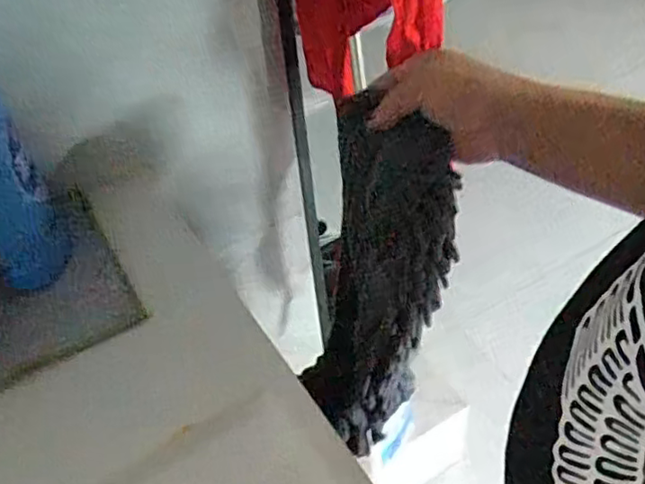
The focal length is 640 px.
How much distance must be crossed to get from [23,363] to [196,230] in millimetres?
265

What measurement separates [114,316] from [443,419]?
1036mm

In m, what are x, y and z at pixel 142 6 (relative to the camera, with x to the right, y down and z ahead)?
(-0.131, -0.171, 0.463)

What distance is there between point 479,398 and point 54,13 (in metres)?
1.135

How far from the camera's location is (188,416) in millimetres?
398

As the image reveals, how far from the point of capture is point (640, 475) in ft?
0.724

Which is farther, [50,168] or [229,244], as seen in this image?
[229,244]

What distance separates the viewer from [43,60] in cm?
59.2

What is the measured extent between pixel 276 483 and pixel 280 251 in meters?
0.398

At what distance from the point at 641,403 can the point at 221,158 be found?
0.523 metres

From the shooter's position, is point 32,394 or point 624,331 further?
point 32,394

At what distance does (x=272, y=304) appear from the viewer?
778mm

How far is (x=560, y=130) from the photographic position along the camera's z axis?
1.316 ft

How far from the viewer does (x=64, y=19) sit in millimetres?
516

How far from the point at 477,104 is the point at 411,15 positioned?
190 mm

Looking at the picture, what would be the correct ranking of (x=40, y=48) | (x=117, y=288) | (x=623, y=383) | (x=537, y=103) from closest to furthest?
(x=623, y=383) < (x=537, y=103) < (x=117, y=288) < (x=40, y=48)

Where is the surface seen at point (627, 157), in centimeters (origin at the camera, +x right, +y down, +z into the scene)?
(19.7, -5.4, 41.1)

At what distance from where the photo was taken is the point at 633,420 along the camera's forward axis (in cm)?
22.9

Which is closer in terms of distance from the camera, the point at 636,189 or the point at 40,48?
the point at 636,189

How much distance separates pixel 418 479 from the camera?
4.653 ft

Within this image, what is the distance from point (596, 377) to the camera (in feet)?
0.838

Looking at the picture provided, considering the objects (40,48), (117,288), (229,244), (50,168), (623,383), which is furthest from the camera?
(229,244)

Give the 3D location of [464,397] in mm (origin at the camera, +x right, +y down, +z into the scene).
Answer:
(301, 328, 1348)
